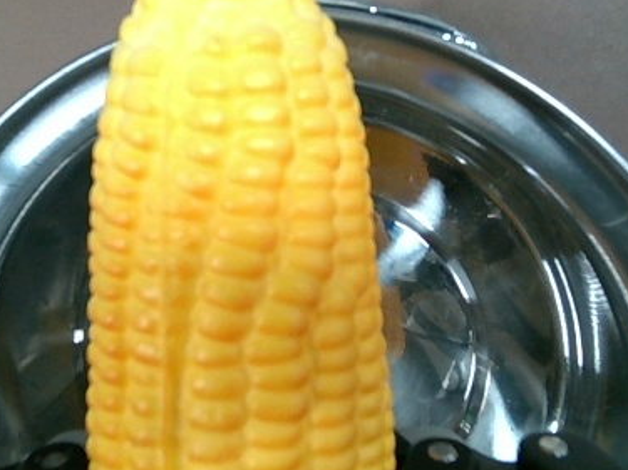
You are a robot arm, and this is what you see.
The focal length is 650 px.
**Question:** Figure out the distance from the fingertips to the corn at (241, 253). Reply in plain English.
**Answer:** The separation between the fingertips and the corn measures 90 mm.

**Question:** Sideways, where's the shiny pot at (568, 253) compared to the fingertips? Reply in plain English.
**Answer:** Taken left-right from the claw, the shiny pot is located 83 mm to the right.

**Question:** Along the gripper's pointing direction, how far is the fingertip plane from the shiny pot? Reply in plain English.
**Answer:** The approach-axis offset between the TCP and the shiny pot is 14 mm.

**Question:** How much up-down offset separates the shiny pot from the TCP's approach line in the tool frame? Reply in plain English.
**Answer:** In the wrist camera image, the vertical offset of the shiny pot from the gripper's pointing line is 32 mm up.

